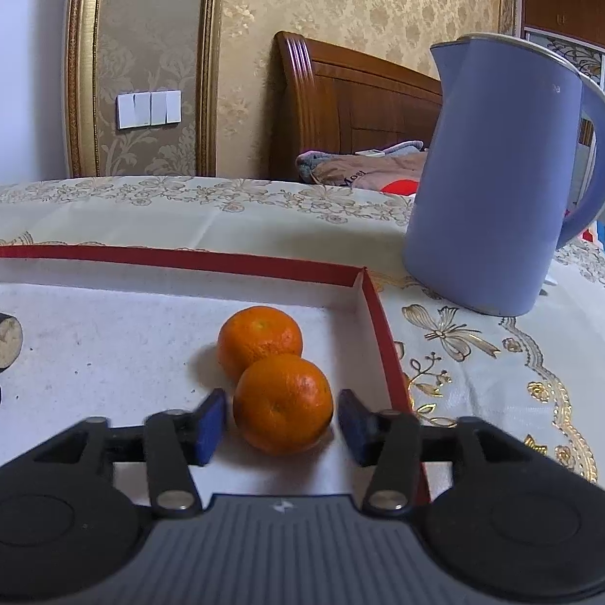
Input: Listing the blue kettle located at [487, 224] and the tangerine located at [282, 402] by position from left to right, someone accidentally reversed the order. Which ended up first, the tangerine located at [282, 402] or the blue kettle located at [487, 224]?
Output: The blue kettle.
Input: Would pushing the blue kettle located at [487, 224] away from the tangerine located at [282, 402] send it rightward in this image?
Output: Yes.
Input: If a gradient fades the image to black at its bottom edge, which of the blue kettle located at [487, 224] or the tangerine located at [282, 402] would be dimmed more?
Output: The tangerine.
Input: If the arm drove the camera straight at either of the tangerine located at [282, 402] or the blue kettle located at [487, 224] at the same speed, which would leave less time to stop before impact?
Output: The tangerine.
